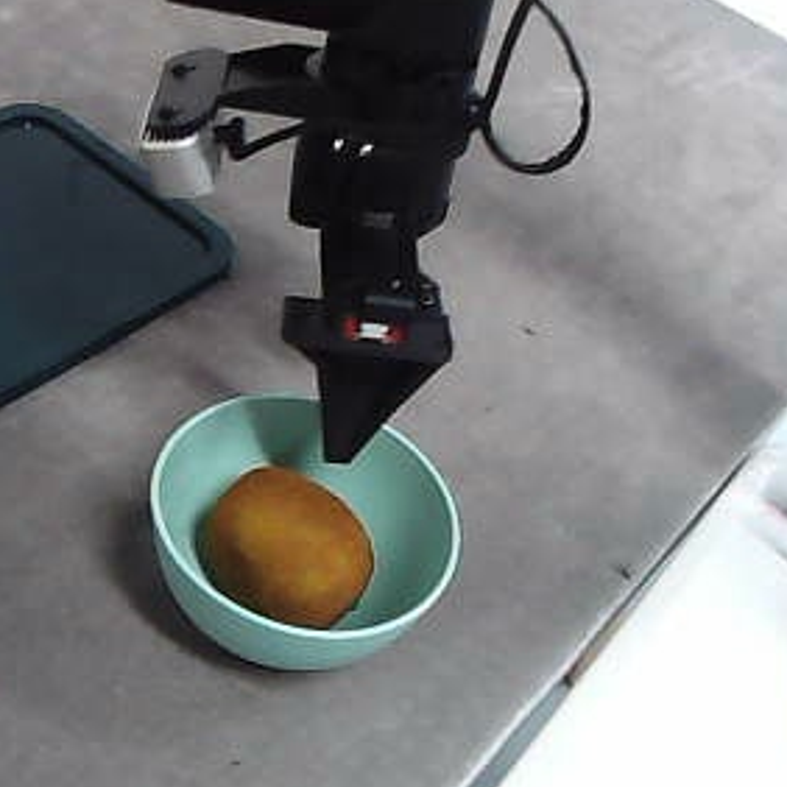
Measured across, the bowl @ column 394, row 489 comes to 0.118 metres.
